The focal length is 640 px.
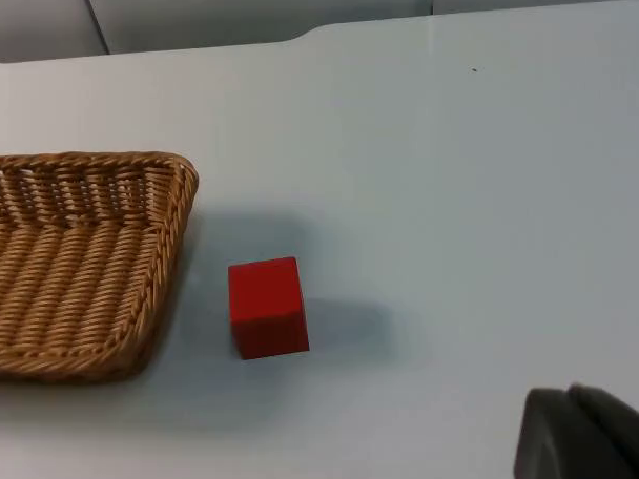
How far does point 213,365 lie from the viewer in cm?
45.5

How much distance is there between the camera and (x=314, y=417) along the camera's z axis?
1.371ft

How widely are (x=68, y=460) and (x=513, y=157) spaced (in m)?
0.43

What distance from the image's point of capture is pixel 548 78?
0.65 metres

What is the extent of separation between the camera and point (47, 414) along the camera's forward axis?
0.44 metres

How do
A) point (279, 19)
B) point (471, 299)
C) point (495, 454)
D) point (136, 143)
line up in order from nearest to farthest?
point (495, 454)
point (471, 299)
point (136, 143)
point (279, 19)

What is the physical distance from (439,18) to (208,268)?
432mm

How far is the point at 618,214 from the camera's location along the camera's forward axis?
516 millimetres

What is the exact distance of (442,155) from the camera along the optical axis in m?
0.59

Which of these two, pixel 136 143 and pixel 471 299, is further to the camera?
pixel 136 143

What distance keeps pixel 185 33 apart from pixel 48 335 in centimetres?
48.8

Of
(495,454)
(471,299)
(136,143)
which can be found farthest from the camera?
(136,143)

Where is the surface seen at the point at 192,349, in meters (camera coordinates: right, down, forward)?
(-0.092, 0.080, 0.466)

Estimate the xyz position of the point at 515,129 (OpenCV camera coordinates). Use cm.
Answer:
(18.3, -10.2, 60.2)

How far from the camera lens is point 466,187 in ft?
1.82

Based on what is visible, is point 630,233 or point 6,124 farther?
point 6,124

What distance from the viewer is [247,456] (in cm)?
40.4

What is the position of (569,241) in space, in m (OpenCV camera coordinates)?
(0.194, 0.001, 0.501)

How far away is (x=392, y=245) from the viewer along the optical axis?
51.8 cm

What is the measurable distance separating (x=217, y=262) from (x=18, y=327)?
0.500 ft

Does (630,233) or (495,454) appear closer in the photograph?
(495,454)

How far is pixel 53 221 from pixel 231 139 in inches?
7.25

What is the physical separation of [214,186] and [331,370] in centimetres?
22.8
